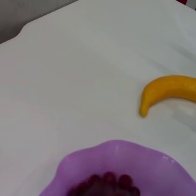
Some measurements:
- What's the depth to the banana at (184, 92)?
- 44.6 centimeters
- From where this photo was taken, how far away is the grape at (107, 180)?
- 34.3 centimeters
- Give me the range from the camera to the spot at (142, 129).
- 40.9 centimeters
